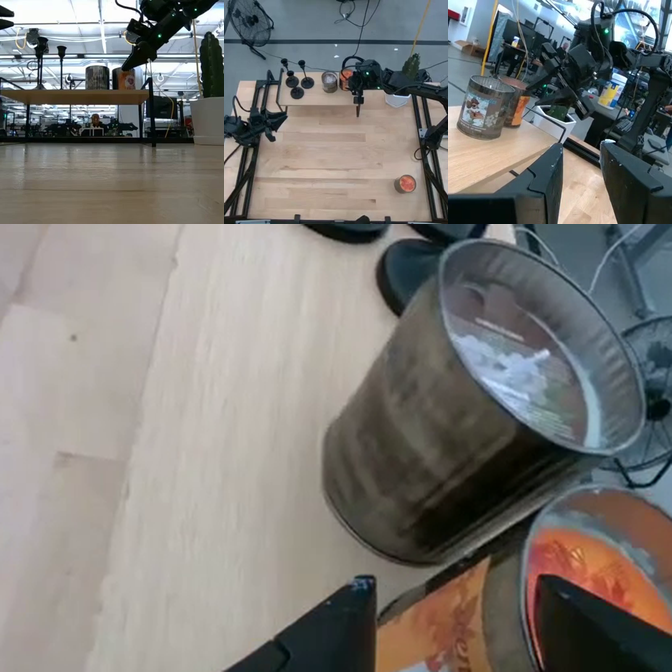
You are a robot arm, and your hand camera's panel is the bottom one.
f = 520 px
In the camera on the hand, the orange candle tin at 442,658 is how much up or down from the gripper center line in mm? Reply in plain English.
The up/down offset of the orange candle tin at 442,658 from the tool axis, in the gripper frame, is 23 millimeters down.
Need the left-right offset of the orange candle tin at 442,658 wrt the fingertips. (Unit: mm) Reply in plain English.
The lateral shift required before the jaws line up with the orange candle tin at 442,658 is 1 millimeter to the left.
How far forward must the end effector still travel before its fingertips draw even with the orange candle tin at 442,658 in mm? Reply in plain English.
The forward offset of the orange candle tin at 442,658 from the gripper's fingertips along the approach axis is 10 millimeters.
